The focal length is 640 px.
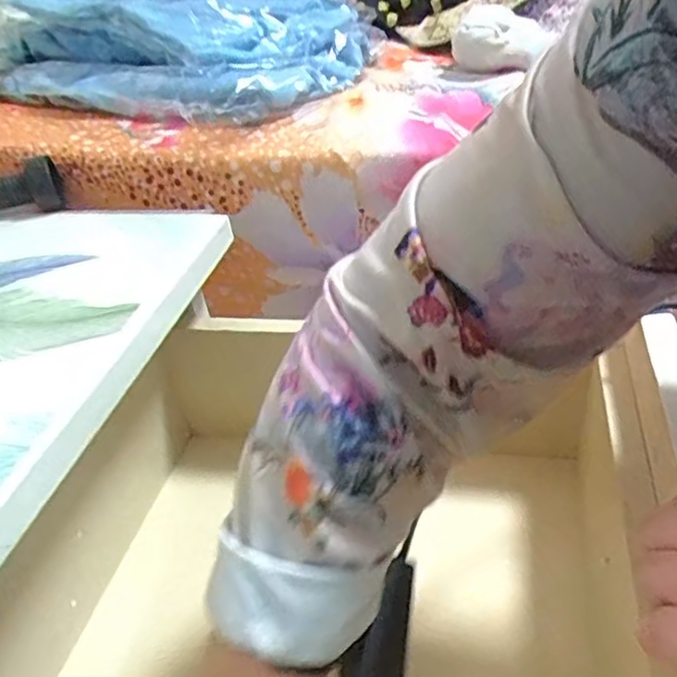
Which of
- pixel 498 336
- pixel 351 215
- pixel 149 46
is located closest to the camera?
pixel 498 336

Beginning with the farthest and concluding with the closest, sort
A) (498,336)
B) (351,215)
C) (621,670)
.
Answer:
(351,215) > (621,670) > (498,336)

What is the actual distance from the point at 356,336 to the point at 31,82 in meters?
0.55

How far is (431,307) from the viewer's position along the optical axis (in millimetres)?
251

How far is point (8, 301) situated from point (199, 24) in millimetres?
316

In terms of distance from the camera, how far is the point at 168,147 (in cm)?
54.2

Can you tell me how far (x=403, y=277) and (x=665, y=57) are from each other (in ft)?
0.38

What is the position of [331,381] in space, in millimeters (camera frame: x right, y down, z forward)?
(-3, 18, 270)

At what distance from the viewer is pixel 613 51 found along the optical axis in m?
0.20

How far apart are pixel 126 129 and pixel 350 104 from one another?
19.8cm

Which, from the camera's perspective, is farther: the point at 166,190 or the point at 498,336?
the point at 166,190

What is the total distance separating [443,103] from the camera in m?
0.55

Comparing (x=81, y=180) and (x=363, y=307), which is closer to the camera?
(x=363, y=307)

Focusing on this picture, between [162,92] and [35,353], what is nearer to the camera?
[35,353]

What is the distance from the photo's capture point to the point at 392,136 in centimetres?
51.1

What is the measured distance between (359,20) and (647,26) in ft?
1.92

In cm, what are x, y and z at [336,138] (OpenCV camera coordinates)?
(-0.1, -15.9, 52.4)

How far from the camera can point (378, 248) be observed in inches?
10.67

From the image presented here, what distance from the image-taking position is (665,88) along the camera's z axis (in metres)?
0.19

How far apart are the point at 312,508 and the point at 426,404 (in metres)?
0.06

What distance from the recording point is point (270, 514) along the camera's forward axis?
10.75 inches

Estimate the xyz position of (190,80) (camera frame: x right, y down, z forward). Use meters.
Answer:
(-0.121, -0.213, 0.556)

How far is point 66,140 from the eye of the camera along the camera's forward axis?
57.1 centimetres
